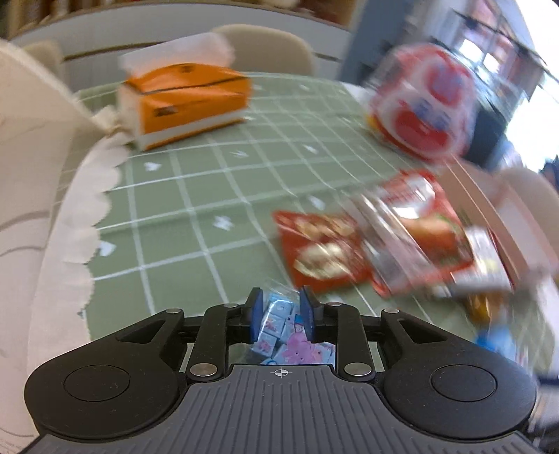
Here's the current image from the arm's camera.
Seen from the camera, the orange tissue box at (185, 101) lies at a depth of 251 mm.
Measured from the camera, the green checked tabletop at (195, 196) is 230 mm away.
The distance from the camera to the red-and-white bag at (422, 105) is 346 mm.
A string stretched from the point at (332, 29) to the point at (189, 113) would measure 1244 mm.
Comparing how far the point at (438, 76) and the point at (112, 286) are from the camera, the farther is the point at (438, 76).
